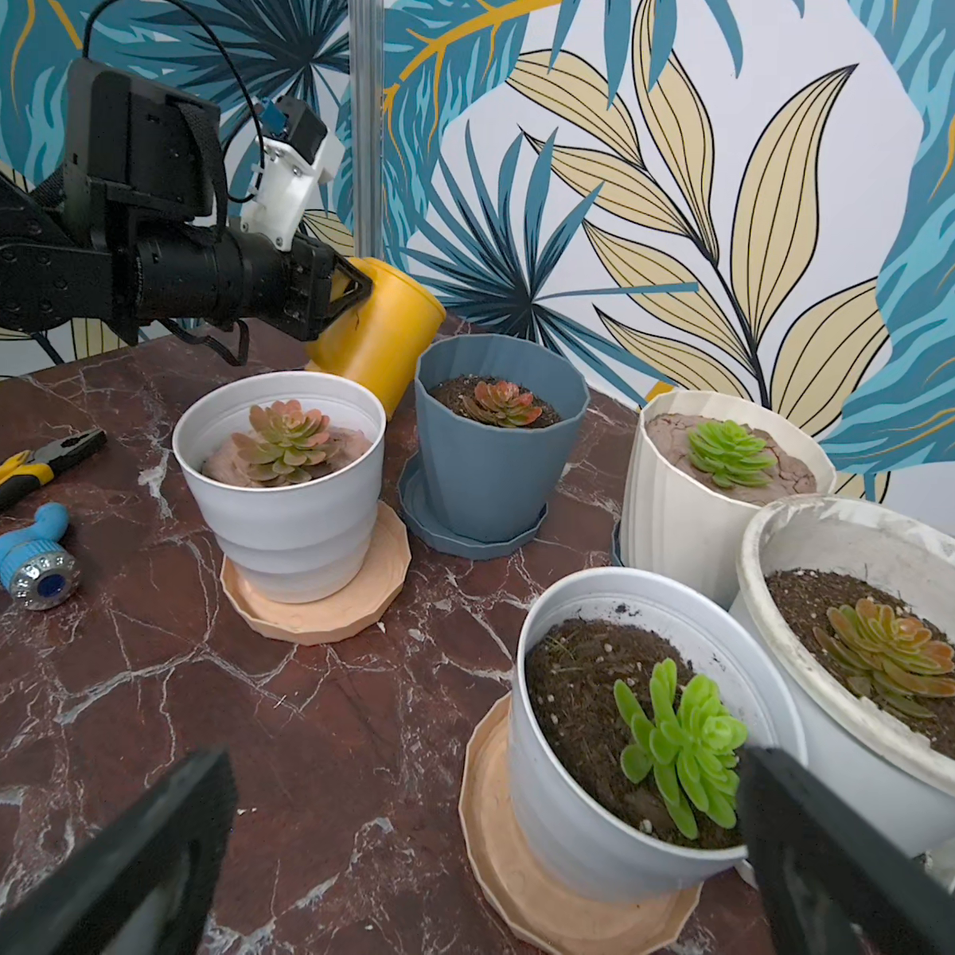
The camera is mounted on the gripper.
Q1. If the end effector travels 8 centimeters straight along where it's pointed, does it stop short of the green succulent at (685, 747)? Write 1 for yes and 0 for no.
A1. 1

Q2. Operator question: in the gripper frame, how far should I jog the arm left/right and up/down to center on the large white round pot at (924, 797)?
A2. right: 19.1 centimeters and down: 13.7 centimeters

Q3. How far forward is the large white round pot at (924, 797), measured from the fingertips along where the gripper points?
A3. around 8.9 centimeters

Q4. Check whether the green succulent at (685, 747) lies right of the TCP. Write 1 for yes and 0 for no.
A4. 1

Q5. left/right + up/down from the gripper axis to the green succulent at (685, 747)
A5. right: 9.0 centimeters and down: 12.6 centimeters

